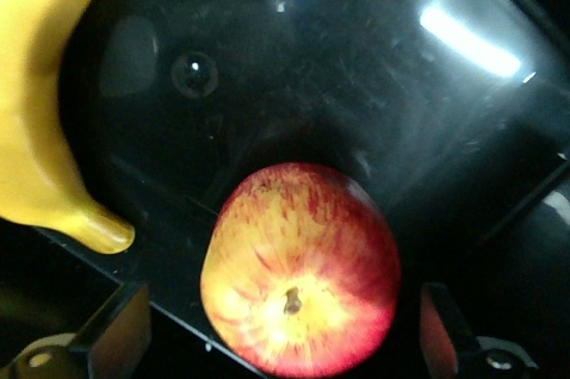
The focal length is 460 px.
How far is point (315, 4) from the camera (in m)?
0.184
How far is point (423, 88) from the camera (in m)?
0.193
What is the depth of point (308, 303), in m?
0.144
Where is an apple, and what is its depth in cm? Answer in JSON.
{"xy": [301, 267], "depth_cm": 14.1}
